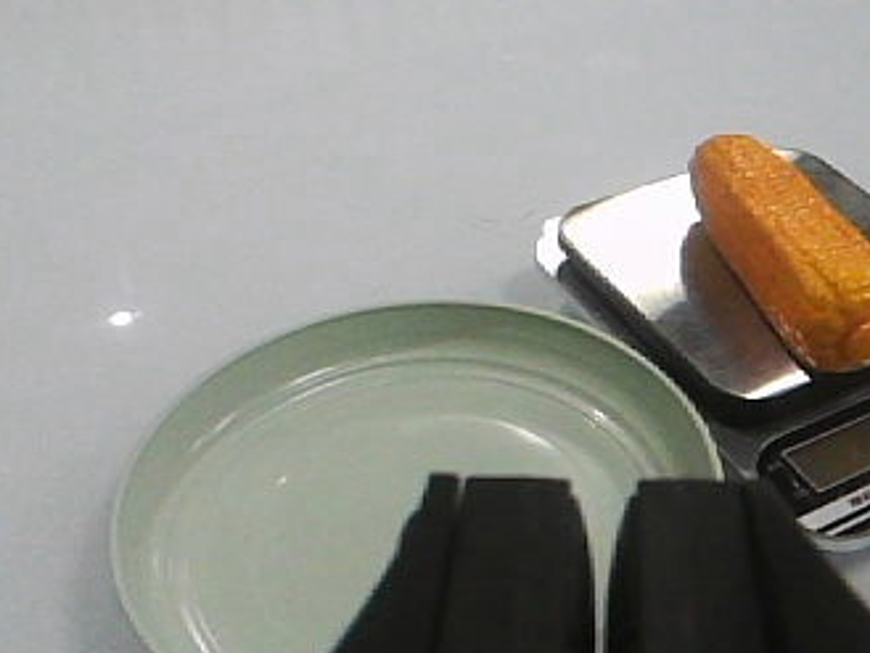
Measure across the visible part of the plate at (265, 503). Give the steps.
Real span ≈ 19.4 cm
Opposite edges: (122, 594), (656, 371)
Apparent span = √((656 − 122)² + (594 − 371)²) = 579 px
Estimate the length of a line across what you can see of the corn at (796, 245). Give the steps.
Real span ≈ 4.4 cm
Opposite edges: (745, 286), (838, 212)
Apparent span = √((838 − 745)² + (286 − 212)²) = 119 px
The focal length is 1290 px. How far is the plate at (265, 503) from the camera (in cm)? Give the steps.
Depth = focal length × real span ÷ apparent span = 1290 × 19.4 ÷ 579 = 43.2 cm
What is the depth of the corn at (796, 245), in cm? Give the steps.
Depth = focal length × real span ÷ apparent span = 1290 × 4.4 ÷ 119 = 47.7 cm
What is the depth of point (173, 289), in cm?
55.8
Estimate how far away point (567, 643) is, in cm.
9.0
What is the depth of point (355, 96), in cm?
70.3
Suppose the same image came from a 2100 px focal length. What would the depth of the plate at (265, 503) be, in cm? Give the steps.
Depth = focal length × real span ÷ apparent span = 2100 × 19.4 ÷ 579 = 70.4 cm
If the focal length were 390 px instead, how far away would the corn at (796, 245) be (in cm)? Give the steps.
Depth = focal length × real span ÷ apparent span = 390 × 4.4 ÷ 119 = 14.4 cm
